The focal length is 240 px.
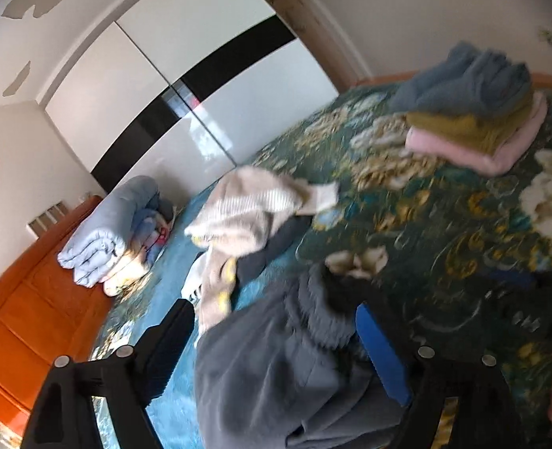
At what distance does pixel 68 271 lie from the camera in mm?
951

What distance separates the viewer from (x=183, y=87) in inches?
62.39

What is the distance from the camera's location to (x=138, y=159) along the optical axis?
1.76 meters

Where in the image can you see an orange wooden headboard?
[23,319]

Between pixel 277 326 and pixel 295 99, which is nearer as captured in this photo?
pixel 277 326

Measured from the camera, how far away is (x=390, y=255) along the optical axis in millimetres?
307

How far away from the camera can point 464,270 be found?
21.2 centimetres

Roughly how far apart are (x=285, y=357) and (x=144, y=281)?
1.09 meters

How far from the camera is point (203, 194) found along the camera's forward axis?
1.61m

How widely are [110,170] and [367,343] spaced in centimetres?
230.5

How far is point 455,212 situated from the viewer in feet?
0.90

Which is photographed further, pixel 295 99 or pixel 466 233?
pixel 295 99

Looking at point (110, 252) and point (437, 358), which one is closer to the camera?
point (437, 358)

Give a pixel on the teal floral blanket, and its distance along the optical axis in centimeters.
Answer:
[446, 233], 26.4 centimeters

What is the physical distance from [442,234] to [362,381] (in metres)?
0.22

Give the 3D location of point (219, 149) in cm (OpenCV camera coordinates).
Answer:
(-45.2, -60.7, 184.9)

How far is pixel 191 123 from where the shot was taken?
5.654ft

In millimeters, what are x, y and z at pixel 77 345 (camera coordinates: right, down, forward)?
(-941, 566, 752)

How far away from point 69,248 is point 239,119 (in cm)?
149.7

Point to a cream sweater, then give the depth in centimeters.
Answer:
(245, 209), 52.0 centimeters
